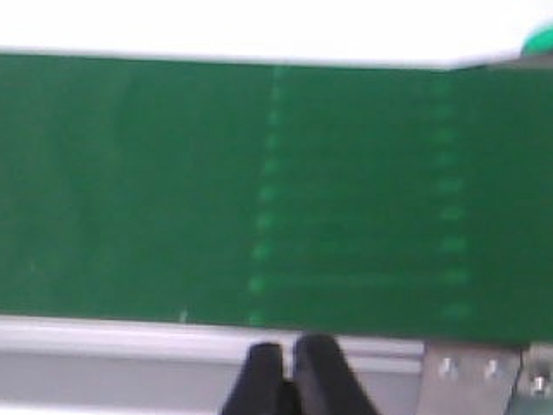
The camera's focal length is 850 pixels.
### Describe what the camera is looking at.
A broad green surface, which looks like a conveyor belt, runs across the view with faint rows of lighter marks on it. A silvery metal rail runs along its near edge, with a bracket and screws at the lower right. Dark gripper tips show at the bottom, and the area beyond the far edge is bright white.

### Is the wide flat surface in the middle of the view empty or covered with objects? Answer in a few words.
Empty, with no objects on it

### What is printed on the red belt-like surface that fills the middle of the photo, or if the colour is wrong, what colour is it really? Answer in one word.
Green

### What's the camera depth reading for the metal rail seen at <2, 334> (millimeters)?
about 317 millimeters

